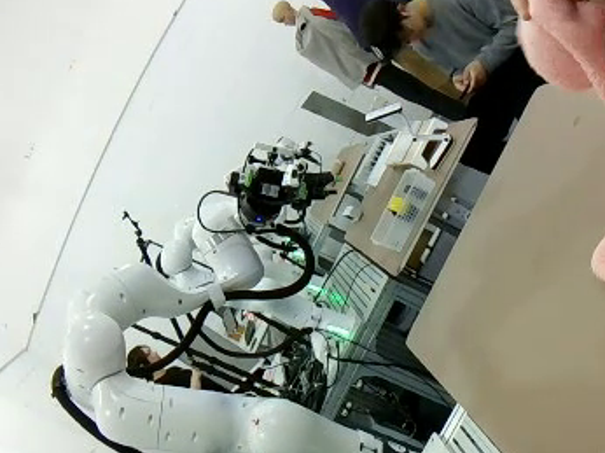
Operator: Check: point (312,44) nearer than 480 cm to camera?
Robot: Yes.
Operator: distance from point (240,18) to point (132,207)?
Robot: 133 cm.
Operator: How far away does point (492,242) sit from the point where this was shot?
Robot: 108 cm.
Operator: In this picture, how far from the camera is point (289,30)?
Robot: 380 cm.
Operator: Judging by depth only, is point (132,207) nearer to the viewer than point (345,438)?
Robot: No.
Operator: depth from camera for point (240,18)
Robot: 377 cm.
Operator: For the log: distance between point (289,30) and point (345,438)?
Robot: 319 cm.
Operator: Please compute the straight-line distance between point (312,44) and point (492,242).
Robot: 211 cm.
